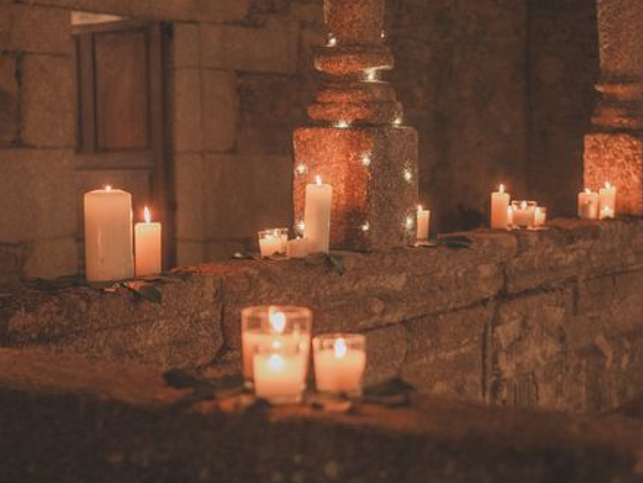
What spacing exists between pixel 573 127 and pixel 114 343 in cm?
644

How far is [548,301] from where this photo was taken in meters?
4.73

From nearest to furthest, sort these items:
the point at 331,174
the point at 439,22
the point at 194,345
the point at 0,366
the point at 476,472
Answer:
the point at 476,472, the point at 0,366, the point at 194,345, the point at 331,174, the point at 439,22

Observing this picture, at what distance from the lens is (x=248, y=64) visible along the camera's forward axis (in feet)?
20.0

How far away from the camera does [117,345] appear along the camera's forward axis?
2.92 metres

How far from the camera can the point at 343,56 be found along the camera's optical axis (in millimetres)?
4038

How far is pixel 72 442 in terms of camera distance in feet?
5.98

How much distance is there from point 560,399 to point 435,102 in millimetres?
3299

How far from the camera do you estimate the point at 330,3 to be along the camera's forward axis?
4.09 metres

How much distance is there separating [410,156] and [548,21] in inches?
199

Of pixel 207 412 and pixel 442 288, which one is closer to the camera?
pixel 207 412

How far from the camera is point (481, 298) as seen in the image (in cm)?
433

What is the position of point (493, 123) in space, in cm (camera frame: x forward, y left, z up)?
(839, -133, 92)

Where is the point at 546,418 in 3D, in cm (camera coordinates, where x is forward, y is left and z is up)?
(169, -35, -27)

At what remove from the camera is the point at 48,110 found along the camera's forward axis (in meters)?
5.15

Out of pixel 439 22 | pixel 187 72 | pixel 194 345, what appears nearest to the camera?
pixel 194 345

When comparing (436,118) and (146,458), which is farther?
(436,118)

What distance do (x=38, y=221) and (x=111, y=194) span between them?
2123mm

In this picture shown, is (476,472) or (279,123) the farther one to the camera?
(279,123)

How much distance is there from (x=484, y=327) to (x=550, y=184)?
464 centimetres

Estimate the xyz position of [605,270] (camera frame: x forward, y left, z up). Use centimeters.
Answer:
(515, -135, -14)

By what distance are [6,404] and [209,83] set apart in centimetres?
421

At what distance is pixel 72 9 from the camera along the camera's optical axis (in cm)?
522
